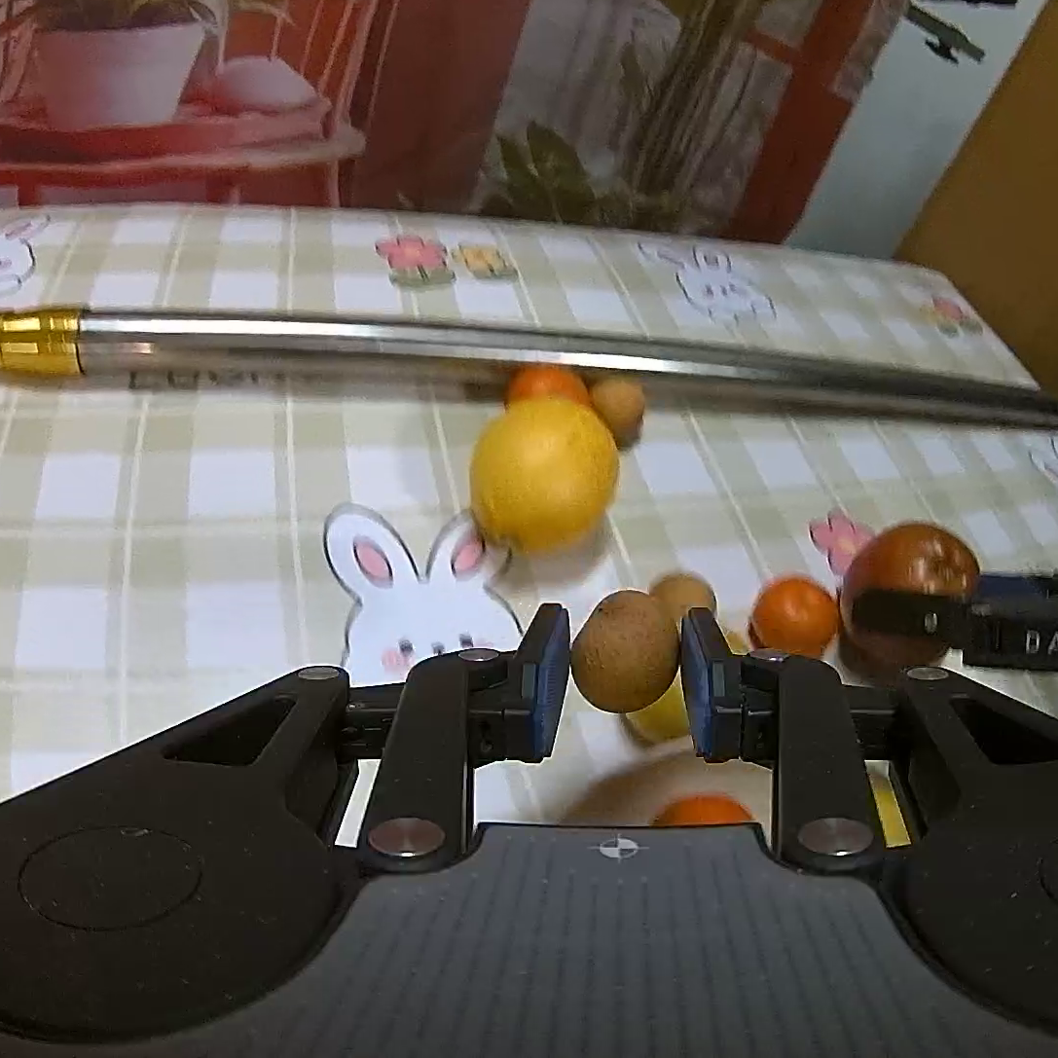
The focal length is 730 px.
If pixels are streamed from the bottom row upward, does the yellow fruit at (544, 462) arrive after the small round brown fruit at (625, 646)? yes
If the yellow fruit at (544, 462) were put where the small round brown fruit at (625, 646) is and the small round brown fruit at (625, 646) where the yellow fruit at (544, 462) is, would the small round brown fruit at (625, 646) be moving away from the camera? yes
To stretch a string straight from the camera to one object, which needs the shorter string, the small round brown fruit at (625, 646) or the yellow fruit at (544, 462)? the small round brown fruit
